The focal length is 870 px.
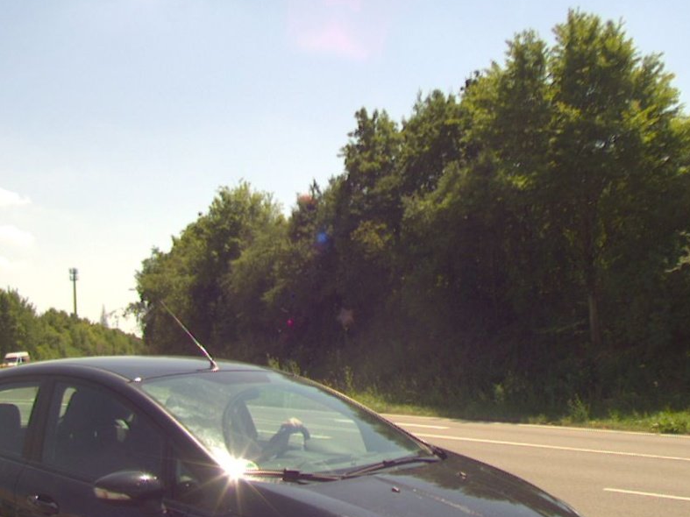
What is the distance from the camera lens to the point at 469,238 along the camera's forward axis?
29.6 meters

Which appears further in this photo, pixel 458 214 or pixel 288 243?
pixel 288 243

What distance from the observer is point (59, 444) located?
4956 mm

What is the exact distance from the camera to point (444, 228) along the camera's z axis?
28245 millimetres

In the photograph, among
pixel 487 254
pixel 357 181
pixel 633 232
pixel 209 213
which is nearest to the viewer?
pixel 633 232

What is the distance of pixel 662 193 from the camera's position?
2634 cm

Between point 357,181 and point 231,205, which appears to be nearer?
point 357,181

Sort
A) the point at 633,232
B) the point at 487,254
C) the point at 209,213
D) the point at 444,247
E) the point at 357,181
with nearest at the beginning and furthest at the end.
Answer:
1. the point at 633,232
2. the point at 444,247
3. the point at 487,254
4. the point at 357,181
5. the point at 209,213

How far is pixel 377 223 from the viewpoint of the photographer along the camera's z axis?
33506 millimetres

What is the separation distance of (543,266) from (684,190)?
16.1 feet

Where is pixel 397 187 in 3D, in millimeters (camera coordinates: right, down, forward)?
(1904, -2517, 33494)

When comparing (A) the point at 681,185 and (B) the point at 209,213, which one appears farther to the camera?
(B) the point at 209,213

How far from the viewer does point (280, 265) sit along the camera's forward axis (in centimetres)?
3705

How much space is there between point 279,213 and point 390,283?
17186 mm

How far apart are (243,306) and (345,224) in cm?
940

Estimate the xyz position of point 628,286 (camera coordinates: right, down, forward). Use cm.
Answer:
(768, 79, 2480)

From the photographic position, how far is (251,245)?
4723cm

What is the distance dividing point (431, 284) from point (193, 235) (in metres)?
31.8

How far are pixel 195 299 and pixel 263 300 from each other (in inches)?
351

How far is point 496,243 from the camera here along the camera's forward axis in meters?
28.6

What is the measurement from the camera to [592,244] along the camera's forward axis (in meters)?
26.5

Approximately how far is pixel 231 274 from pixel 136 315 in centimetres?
1490

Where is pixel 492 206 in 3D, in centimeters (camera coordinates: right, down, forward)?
(426, -143, 2655)
